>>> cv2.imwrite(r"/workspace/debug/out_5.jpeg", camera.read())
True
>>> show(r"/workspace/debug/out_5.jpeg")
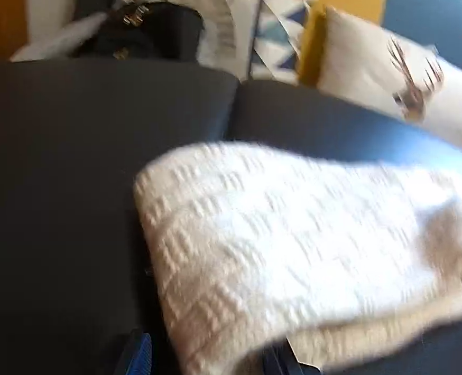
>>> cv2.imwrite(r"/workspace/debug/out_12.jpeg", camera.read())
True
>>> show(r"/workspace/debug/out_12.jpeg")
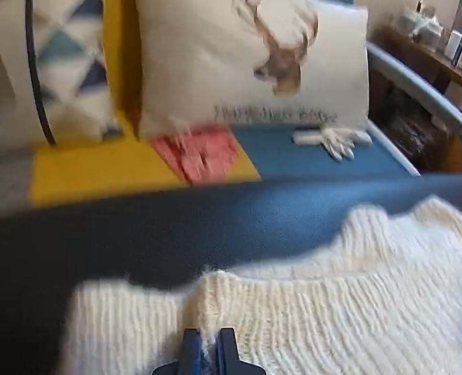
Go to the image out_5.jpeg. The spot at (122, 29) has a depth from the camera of 64.5 cm.
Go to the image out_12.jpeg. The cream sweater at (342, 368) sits 10.3 cm from the camera.
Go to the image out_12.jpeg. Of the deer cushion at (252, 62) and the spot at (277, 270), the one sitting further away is the deer cushion at (252, 62).
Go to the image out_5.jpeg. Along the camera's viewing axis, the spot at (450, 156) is 36.7 cm out.
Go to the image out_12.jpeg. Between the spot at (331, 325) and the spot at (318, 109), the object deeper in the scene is the spot at (318, 109).
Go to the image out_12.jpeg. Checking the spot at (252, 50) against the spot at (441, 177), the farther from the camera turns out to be the spot at (252, 50).
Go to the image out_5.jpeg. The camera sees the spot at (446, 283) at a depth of 15.1 cm.
